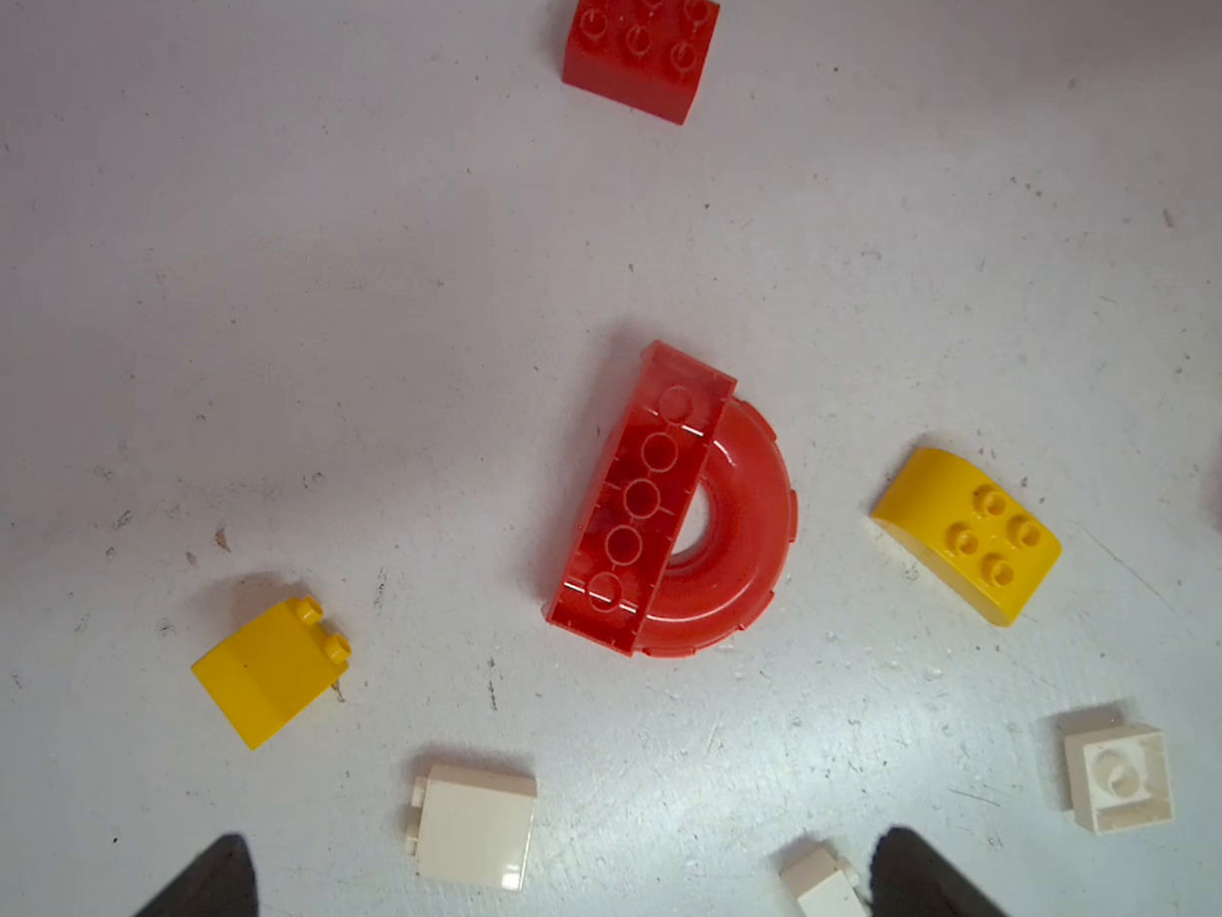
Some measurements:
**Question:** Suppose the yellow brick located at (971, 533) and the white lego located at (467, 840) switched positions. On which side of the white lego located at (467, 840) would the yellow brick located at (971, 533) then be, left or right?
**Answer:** Left

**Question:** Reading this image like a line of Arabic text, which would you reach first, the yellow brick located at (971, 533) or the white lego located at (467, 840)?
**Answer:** The yellow brick

